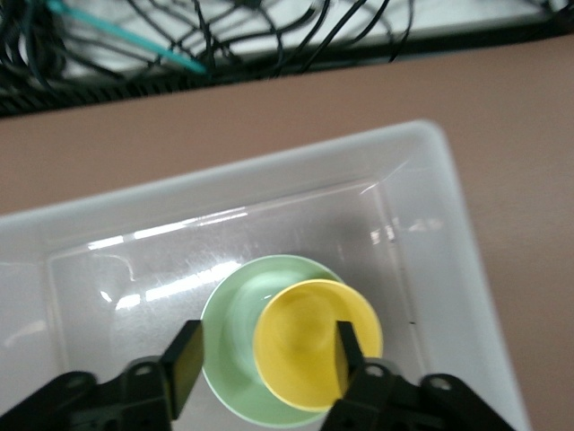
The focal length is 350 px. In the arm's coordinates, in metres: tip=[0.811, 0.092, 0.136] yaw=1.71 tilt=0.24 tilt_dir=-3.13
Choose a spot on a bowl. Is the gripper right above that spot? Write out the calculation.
Bowl: at (230, 311)
Where the gripper would land: (271, 326)
Error right in the picture ≈ -0.036 m
Error up in the picture ≈ 0.005 m
Picture right, in the arm's axes = (cos(yaw), sin(yaw)) = (cos(1.71), sin(1.71)) = (-0.139, 0.990)
Picture up, in the arm's axes = (-sin(yaw), cos(yaw)) = (-0.990, -0.139)
Move = error right × picture right + error up × picture up = -0.036 × (-0.139, 0.990) + 0.005 × (-0.990, -0.139) = (0.000, -0.036) m
Target = tip + move = (0.811, 0.092) + (0.000, -0.036) = (0.811, 0.056) m
Length of the move = √(0.000² + (-0.036)²) = 0.036 m
Lined up (within 0.02 m)? 0.036 ≥ 0.02, so no
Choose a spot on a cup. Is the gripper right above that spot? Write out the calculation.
Cup: at (306, 331)
Where the gripper would land: (271, 326)
Error right in the picture ≈ 0.025 m
Error up in the picture ≈ -0.008 m
Picture right, in the arm's axes = (cos(yaw), sin(yaw)) = (cos(1.71), sin(1.71)) = (-0.139, 0.990)
Picture up, in the arm's axes = (-sin(yaw), cos(yaw)) = (-0.990, -0.139)
Move = error right × picture right + error up × picture up = 0.025 × (-0.139, 0.990) + (-0.008) × (-0.990, -0.139) = (0.004, 0.026) m
Target = tip + move = (0.811, 0.092) + (0.004, 0.026) = (0.815, 0.118) m
Length of the move = √(0.004² + 0.026²) = 0.026 m
Lined up (within 0.02 m)? 0.026 ≥ 0.02, so no
